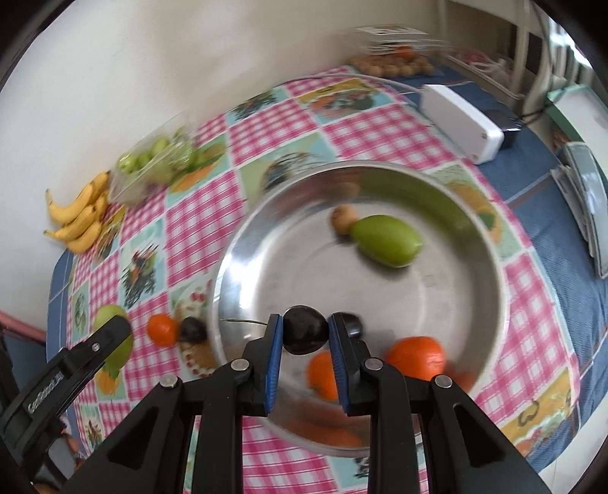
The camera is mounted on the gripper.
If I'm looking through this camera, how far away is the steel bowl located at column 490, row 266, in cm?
13.3 cm
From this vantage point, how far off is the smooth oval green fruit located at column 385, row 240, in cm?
16.3 cm
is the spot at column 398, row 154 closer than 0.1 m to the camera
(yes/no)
No
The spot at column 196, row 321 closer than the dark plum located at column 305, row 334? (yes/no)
No
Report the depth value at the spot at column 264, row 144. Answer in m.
0.282 m
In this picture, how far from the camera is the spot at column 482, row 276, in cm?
14.0 cm
